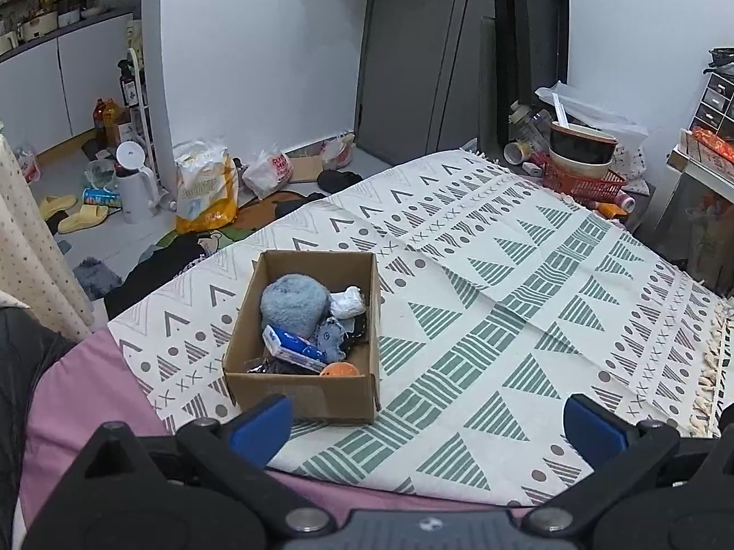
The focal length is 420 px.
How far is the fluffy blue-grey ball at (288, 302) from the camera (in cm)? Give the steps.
Real size ≈ 8.1 cm
Endpoints: (262, 294), (325, 313)
Apparent size = sqrt((325 - 262)^2 + (313 - 294)^2) = 66 px
Depth = focal length * real size / apparent size = 420 * 8.1 / 66 = 51.5 cm
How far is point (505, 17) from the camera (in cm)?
84.2
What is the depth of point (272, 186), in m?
1.455
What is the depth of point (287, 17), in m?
1.208
